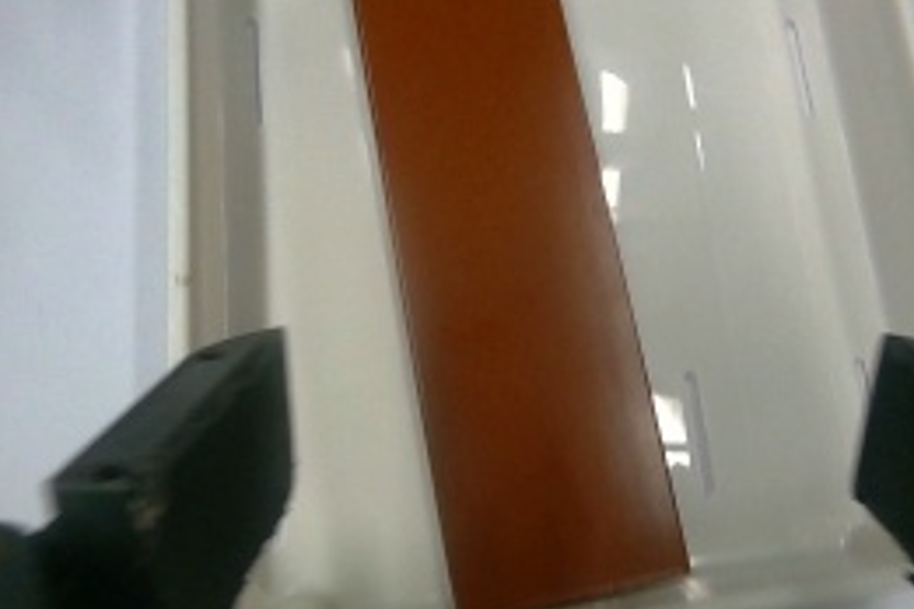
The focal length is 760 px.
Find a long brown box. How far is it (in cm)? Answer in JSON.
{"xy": [558, 523], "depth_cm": 15.2}
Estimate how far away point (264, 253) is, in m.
0.21
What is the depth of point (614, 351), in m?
0.16
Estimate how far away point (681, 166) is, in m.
0.24
